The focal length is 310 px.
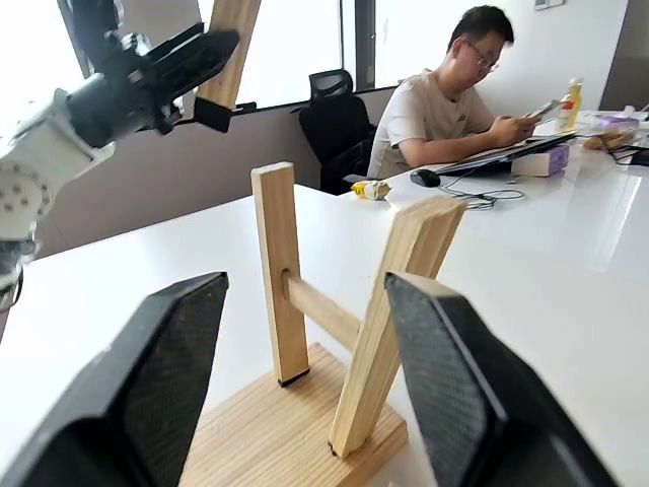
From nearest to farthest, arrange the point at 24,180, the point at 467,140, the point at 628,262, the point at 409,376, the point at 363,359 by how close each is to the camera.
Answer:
the point at 409,376, the point at 363,359, the point at 24,180, the point at 628,262, the point at 467,140

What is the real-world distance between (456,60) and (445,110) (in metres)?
0.160

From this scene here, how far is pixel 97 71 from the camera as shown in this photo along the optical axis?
234 millimetres

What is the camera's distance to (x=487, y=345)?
6.3cm

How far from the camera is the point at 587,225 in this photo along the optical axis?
579mm

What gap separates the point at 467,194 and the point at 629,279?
16.25 inches

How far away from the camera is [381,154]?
1.307 metres

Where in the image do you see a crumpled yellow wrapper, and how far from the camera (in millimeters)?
(372, 190), 823 millimeters

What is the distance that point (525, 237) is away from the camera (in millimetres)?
572

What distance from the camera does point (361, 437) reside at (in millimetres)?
245

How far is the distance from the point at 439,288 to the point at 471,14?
132.7 cm

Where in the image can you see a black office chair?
(339, 123)

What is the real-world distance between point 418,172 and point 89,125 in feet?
2.706

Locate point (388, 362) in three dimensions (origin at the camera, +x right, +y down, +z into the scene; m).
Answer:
(0.047, 0.066, 0.200)

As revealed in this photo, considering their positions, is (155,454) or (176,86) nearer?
(155,454)

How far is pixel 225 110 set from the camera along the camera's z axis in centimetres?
27.5

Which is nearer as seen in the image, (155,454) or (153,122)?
(155,454)

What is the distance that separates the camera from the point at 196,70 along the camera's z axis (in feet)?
0.786

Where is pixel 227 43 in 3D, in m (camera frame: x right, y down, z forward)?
(-0.069, -0.169, 0.238)
